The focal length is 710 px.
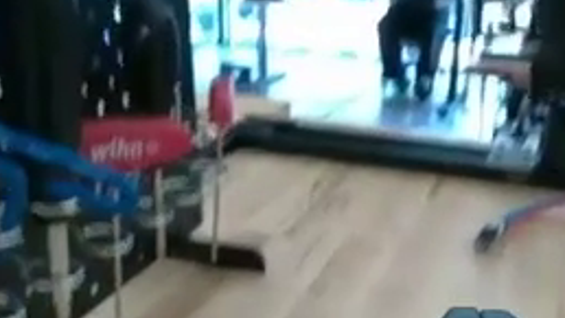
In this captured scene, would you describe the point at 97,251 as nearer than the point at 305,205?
Yes

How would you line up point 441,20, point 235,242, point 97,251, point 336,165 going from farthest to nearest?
point 441,20 → point 336,165 → point 235,242 → point 97,251

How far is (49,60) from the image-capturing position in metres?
0.324

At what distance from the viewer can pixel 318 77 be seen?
3601 millimetres

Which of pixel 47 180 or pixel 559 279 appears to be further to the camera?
pixel 559 279

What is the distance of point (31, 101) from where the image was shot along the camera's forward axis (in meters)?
0.327

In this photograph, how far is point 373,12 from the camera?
3.505m

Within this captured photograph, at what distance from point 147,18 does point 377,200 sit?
0.771ft

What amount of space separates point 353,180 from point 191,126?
19.7 centimetres

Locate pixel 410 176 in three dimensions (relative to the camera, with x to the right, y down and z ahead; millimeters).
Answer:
(118, 16, 643)

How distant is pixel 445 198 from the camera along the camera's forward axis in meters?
0.590

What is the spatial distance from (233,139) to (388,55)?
285.6cm

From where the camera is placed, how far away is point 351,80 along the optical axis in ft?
11.774

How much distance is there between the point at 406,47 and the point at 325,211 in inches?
118.27

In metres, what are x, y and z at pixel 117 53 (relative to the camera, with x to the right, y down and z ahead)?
(-0.092, -0.059, 0.439)

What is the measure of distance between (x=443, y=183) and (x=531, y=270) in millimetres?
170

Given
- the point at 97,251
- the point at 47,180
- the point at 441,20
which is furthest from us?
the point at 441,20

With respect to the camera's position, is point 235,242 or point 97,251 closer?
point 97,251

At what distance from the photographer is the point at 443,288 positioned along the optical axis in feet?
1.467

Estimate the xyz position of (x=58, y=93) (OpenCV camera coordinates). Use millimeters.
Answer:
(-94, -27, 330)

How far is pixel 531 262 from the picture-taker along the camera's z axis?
47.7cm

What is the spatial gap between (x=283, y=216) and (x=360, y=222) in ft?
0.197

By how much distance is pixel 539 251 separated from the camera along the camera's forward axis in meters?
0.491
